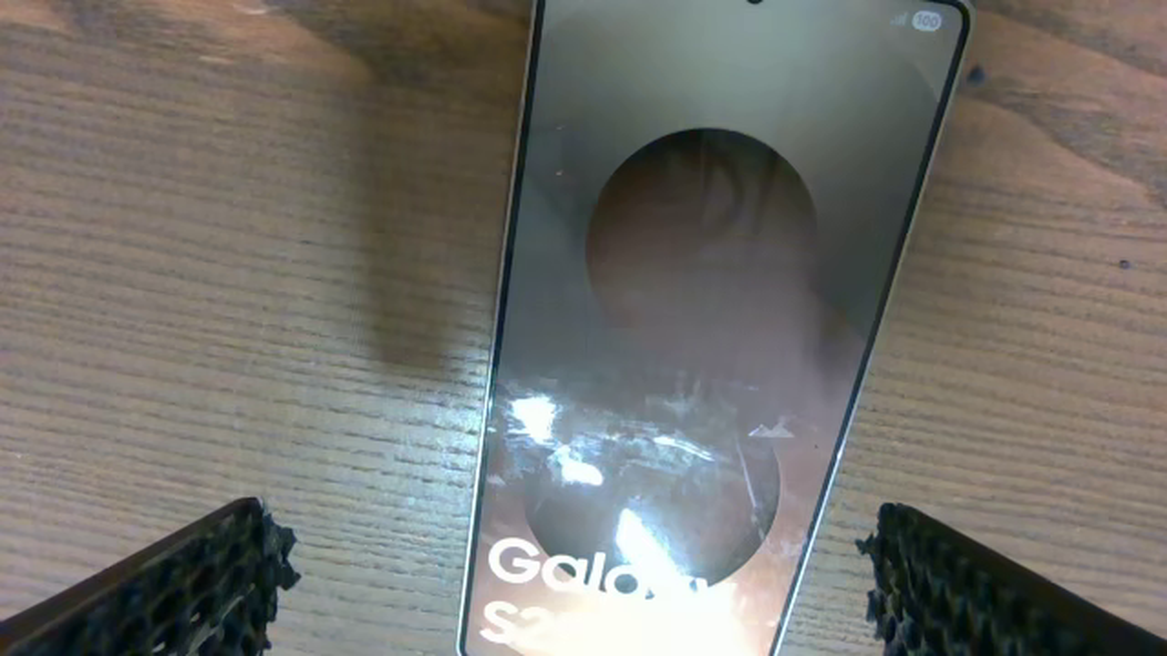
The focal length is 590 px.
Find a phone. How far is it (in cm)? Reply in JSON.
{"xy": [732, 124], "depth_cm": 11.0}
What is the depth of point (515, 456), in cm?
13.1
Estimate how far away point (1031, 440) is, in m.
0.137
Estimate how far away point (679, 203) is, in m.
0.115
